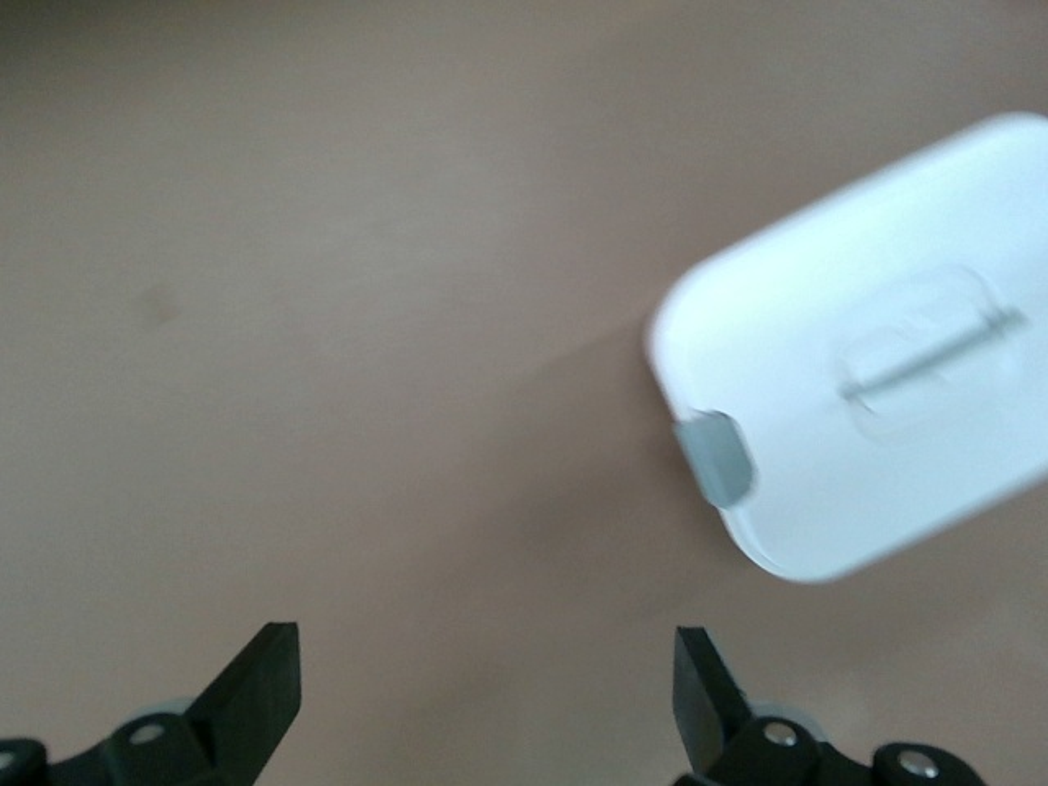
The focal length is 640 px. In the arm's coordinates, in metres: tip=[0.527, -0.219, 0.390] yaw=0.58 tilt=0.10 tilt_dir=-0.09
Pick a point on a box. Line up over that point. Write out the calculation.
Box: at (885, 377)
Spot straight below the gripper: (482, 409)
Gap right in the picture ~ 0.274 m
Gap up in the picture ~ 0.033 m
Picture right, in the arm's axes = (cos(yaw), sin(yaw)) = (cos(0.58), sin(0.58)) = (0.836, 0.548)
Picture up, in the arm's axes = (-sin(yaw), cos(yaw)) = (-0.548, 0.836)
Move = gap right * picture right + gap up * picture up = 0.274 * (0.836, 0.548) + 0.033 * (-0.548, 0.836) = (0.211, 0.178) m
New position = tip + move = (0.527, -0.219) + (0.211, 0.178) = (0.738, -0.041) m
Distance to move = sqrt(0.211**2 + 0.178**2) = 0.276 m
Lined up to begin with (within 0.02 m)? 0.276 >= 0.02, so no
